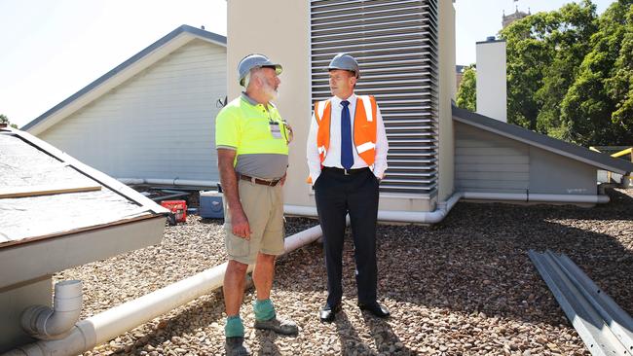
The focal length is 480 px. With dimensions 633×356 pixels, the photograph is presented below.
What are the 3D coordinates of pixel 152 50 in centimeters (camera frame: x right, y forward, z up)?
(-408, 1185, 318)

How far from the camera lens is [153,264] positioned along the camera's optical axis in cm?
499

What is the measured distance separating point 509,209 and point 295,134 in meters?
3.94

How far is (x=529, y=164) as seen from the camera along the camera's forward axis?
8.66 meters

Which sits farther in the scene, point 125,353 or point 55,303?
point 125,353

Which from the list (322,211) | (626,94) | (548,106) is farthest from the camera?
(548,106)

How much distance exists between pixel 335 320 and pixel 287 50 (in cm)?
450

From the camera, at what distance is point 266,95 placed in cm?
298

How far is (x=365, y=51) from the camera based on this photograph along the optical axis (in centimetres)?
643

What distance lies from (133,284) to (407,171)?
372 centimetres

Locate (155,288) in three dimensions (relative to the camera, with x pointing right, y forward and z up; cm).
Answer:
(-141, 416, -96)

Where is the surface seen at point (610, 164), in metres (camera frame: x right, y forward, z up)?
(4.72, 7.66, 0.21)

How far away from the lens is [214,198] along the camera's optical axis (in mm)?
7711

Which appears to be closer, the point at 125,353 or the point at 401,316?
the point at 125,353

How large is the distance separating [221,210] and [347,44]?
10.8 ft

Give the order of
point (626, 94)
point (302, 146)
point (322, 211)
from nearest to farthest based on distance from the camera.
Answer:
1. point (322, 211)
2. point (302, 146)
3. point (626, 94)

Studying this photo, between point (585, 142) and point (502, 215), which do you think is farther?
point (585, 142)

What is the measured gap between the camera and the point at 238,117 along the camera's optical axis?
111 inches

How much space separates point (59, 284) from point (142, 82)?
37.7ft

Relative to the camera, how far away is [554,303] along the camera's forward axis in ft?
11.7

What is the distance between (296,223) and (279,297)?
290cm

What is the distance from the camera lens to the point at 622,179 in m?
9.81

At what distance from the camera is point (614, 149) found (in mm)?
16484
